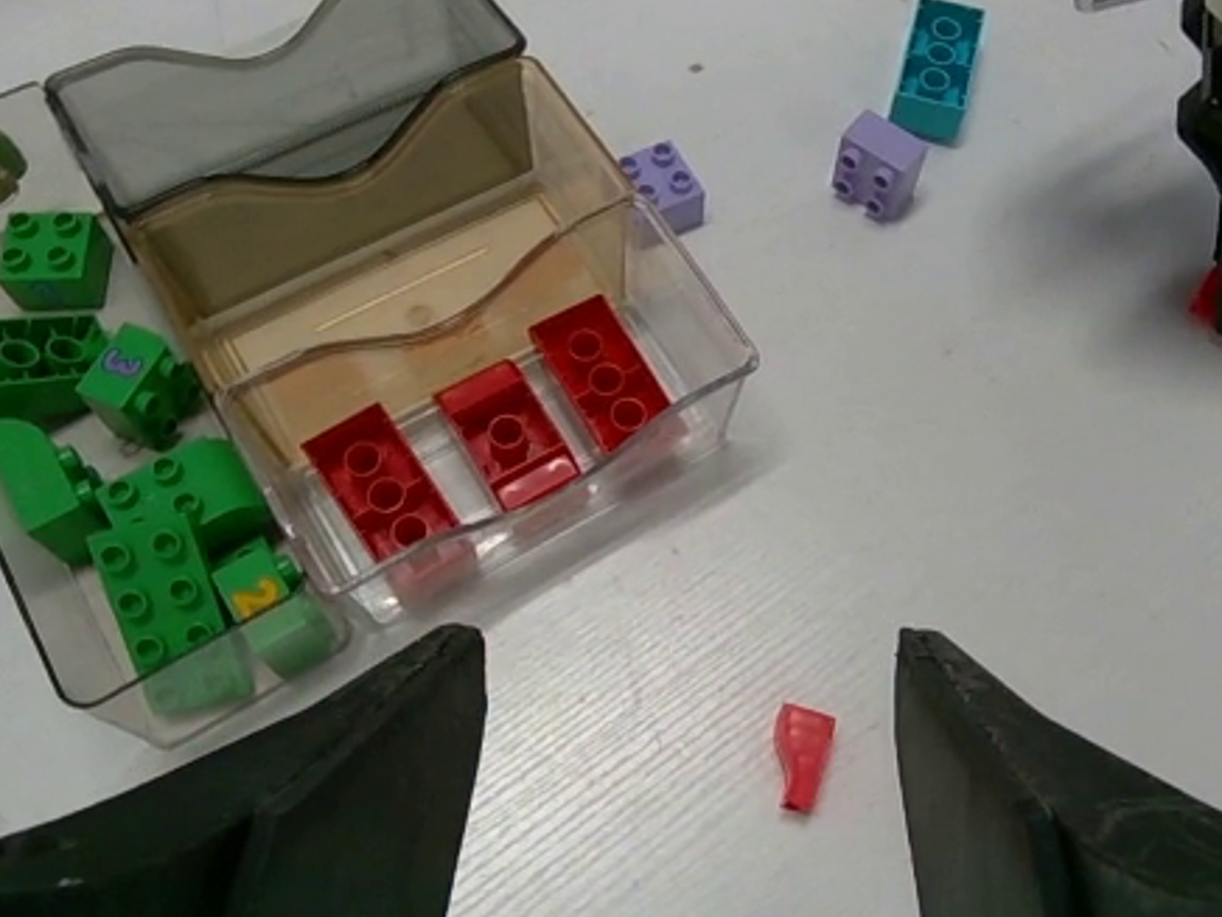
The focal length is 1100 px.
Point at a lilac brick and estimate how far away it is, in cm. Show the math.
Position in the image: (878, 161)
Edge pixels: (857, 202), (899, 130)
Span in pixels = √((899 − 857)² + (202 − 130)²) = 83 px
Actual span ≈ 3.5 cm
Depth = focal length × actual span / span in pixels = 1100 × 3.5 / 83 = 46.4 cm
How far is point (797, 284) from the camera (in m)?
0.46
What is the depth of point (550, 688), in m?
0.39
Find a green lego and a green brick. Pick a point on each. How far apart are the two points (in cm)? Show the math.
Green lego: at (57, 250), depth ≈ 41.6 cm
Green brick: at (144, 391), depth ≈ 38.9 cm
Offset in the image plane ≈ 7.5 cm
Depth offset = 41.6 − 38.9 = 2.7 cm
Distance = √(offset in the image plane² + depth offset²) = √(7.5² + 2.7²) = 8.0 cm
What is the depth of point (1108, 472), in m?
0.44
